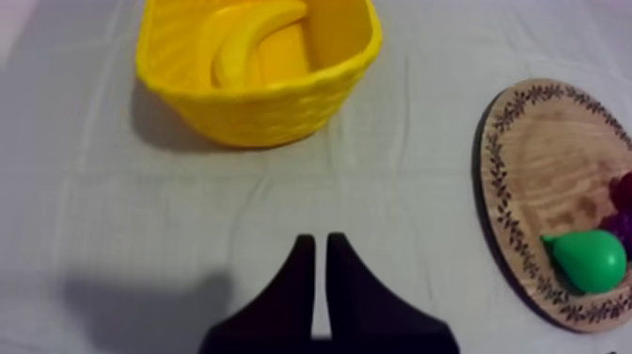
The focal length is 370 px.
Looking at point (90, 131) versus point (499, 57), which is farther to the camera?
point (499, 57)

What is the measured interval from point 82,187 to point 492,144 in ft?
1.410

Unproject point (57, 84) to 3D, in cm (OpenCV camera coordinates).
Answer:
(-32.4, -12.0, 36.1)

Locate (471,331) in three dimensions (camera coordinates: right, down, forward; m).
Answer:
(0.142, 0.139, 0.289)

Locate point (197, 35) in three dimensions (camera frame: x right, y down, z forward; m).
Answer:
(-0.132, -0.162, 0.371)

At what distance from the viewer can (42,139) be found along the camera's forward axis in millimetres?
331

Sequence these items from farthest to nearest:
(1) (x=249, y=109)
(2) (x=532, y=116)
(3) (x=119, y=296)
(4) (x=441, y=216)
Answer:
(2) (x=532, y=116) → (4) (x=441, y=216) → (3) (x=119, y=296) → (1) (x=249, y=109)

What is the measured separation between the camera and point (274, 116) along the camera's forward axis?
271 millimetres

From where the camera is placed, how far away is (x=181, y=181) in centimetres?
32.7

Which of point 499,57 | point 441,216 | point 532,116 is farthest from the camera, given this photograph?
point 499,57

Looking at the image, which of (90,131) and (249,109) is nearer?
(249,109)

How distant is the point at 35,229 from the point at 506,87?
573 millimetres

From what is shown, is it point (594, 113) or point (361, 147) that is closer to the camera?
point (361, 147)

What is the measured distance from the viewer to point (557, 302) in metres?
0.296

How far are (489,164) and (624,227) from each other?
19.6cm

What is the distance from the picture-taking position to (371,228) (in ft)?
1.064

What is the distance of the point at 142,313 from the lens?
275mm

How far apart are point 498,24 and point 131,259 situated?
1.843 ft

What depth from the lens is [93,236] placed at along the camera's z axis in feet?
0.973

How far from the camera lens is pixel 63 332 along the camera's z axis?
0.256 meters

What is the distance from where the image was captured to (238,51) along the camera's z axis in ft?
1.125

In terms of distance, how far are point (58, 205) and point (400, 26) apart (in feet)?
1.487

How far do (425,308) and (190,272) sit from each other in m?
0.207
